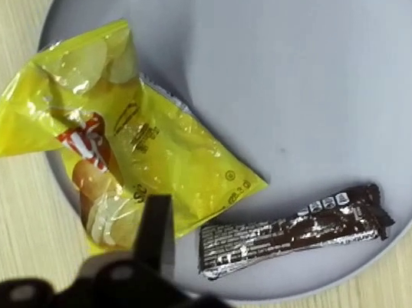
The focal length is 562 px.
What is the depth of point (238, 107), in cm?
36.4
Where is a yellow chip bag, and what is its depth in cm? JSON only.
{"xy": [130, 142], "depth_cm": 34.1}
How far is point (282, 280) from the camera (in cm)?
37.6
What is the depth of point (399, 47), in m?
0.33
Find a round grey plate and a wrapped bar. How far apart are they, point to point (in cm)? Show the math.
Round grey plate: at (290, 57), depth ≈ 35.1 cm
Wrapped bar: at (296, 229), depth ≈ 36.7 cm
Difference across the image ≈ 11.0 cm
Depth difference = 36.7 − 35.1 = 1.6 cm
Straight-line distance = √(difference across the image² + depth difference²) = √(11.0² + 1.6²) = 11.1 cm
